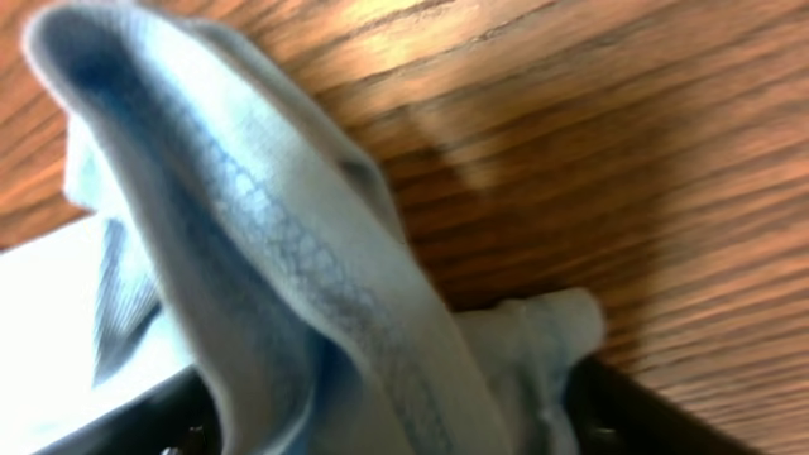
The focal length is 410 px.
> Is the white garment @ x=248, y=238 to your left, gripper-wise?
yes
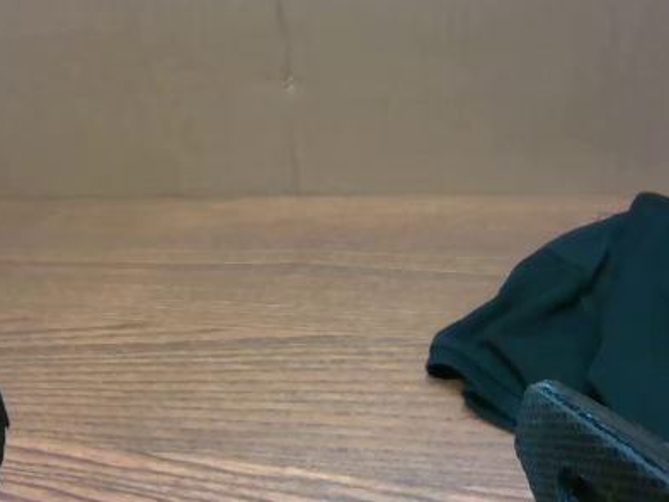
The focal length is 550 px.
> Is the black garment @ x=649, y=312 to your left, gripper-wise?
no
